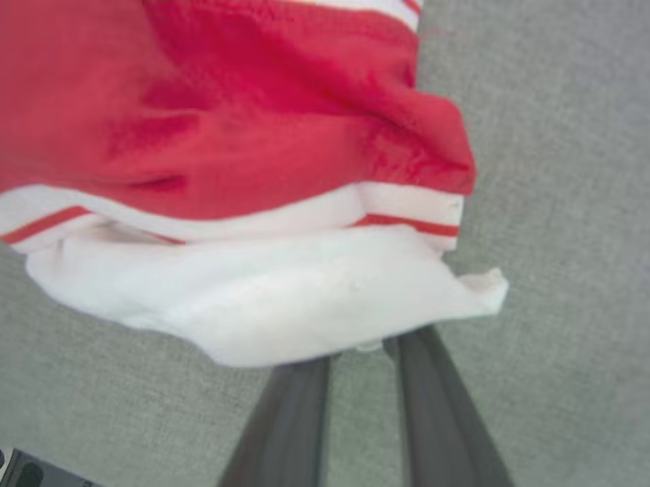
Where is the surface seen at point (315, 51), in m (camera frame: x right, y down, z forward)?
(-0.003, -0.054, 0.092)

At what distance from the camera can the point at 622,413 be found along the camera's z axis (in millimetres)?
113

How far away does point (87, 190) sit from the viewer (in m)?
0.098

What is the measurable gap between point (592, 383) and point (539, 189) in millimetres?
76

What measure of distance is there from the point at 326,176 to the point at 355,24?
0.147 ft

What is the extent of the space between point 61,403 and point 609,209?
20.3 cm

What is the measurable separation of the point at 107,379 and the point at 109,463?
31mm

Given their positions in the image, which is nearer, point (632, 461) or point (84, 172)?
point (84, 172)

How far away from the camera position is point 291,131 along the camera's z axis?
0.097m

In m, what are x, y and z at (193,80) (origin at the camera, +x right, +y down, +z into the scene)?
(-0.039, -0.049, 0.101)

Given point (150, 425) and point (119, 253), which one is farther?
point (150, 425)

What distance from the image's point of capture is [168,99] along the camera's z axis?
99 millimetres

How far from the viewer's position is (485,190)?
0.354 feet

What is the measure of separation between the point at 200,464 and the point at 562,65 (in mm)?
192

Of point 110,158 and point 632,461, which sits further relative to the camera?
point 632,461

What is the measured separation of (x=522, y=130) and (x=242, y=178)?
0.310 ft

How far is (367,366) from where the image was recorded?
0.112m

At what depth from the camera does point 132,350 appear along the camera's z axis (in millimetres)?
114

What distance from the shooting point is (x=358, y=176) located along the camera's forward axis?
9.8cm

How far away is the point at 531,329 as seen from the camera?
0.110 m

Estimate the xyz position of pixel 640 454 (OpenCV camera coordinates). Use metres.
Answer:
(0.126, 0.085, 0.115)
